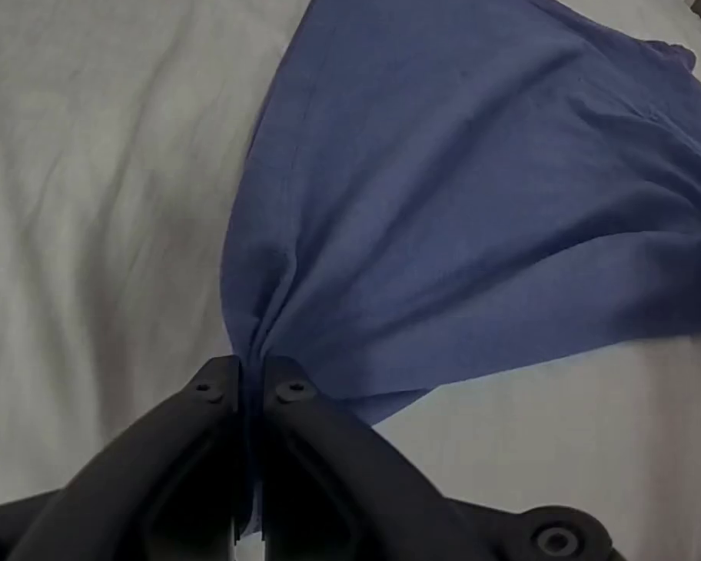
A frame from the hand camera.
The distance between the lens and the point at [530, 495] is 19.2 cm.
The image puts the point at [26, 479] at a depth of 11.7 cm.
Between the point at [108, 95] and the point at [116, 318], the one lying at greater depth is the point at [108, 95].
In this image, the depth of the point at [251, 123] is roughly 20.5 cm.
